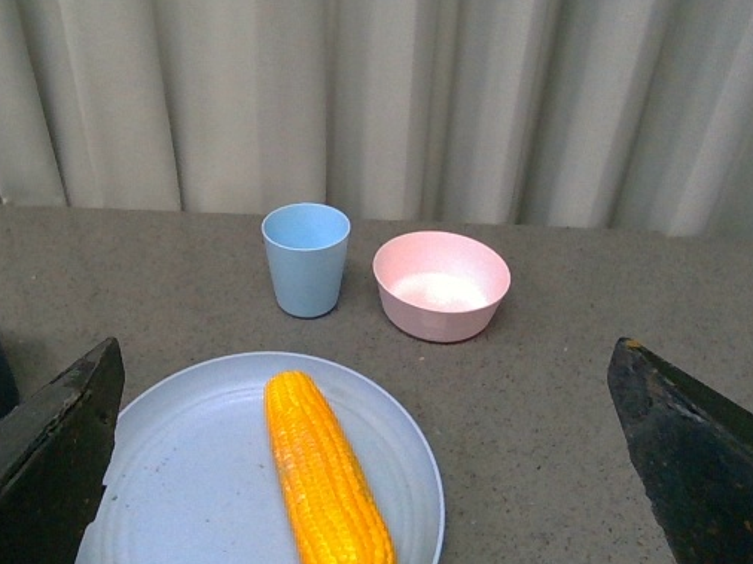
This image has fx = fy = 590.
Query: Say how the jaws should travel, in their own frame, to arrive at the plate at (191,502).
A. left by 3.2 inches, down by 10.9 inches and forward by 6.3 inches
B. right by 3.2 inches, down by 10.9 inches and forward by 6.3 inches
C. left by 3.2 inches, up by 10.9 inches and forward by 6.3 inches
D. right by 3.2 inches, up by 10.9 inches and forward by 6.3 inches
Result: A
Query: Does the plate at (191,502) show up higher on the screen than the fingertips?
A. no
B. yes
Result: A
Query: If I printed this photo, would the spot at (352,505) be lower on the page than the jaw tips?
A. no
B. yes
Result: B
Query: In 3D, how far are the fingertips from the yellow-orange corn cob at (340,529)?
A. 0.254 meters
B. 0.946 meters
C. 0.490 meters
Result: A
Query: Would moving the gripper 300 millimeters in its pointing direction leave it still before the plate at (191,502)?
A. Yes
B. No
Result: B
